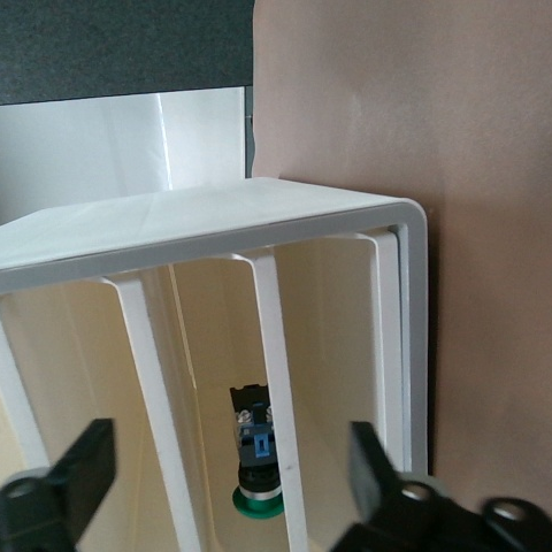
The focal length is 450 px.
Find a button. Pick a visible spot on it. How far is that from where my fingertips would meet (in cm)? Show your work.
Where the fingertips would meet: pixel (231, 449), depth ≈ 16.4 cm
Button: pixel (260, 467), depth ≈ 28.4 cm
Forward = object depth - fingertip depth = 28.4 - 16.4 = 12.0 cm
Right of the fingertips ≈ 1.1 cm
Down from the fingertips ≈ 5.7 cm
Total distance = sqrt(forward^2 + right^2 + down^2) = sqrt(12.0^2 + 1.1^2 + 5.7^2) = 13.3 cm
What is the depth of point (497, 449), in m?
0.212
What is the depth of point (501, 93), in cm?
17.7
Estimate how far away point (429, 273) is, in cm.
24.9
